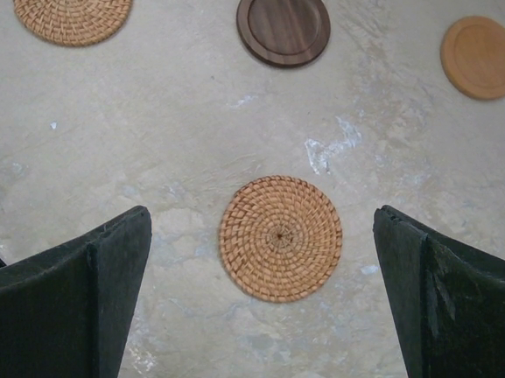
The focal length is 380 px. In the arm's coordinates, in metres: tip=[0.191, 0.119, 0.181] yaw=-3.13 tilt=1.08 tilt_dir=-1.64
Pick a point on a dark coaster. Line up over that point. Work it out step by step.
Dark coaster: at (283, 24)
Where the gripper would land: (234, 229)
Error right in the picture ~ 0.042 m
Error up in the picture ~ 0.191 m
Picture right, in the arm's axes = (cos(yaw), sin(yaw)) = (cos(-3.13), sin(-3.13)) = (-1.000, -0.012)
Picture up, in the arm's axes = (-sin(yaw), cos(yaw)) = (0.012, -1.000)
Move = error right * picture right + error up * picture up = 0.042 * (-1.000, -0.012) + 0.191 * (0.012, -1.000) = (-0.040, -0.192) m
Target = tip + move = (0.191, 0.119) + (-0.040, -0.192) = (0.151, -0.073) m
Distance to move = sqrt((-0.040)**2 + (-0.192)**2) = 0.196 m
Already lined up (within 0.02 m)? 0.196 >= 0.02, so no
